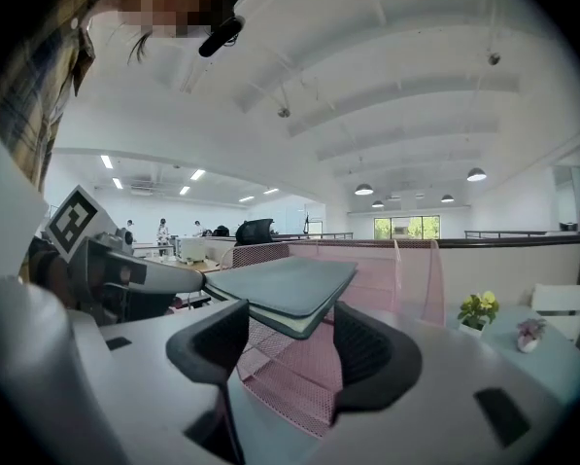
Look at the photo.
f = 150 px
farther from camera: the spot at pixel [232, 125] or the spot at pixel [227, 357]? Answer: That would be the spot at pixel [232, 125].
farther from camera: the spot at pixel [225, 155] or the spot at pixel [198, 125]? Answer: That would be the spot at pixel [225, 155].
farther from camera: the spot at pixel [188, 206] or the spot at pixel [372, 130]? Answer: That would be the spot at pixel [188, 206].
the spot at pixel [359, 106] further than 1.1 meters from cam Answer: yes
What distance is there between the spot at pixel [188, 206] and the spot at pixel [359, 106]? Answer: Around 6.24 meters, point to point.
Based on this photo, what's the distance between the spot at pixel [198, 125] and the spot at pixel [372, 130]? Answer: About 3.69 meters.
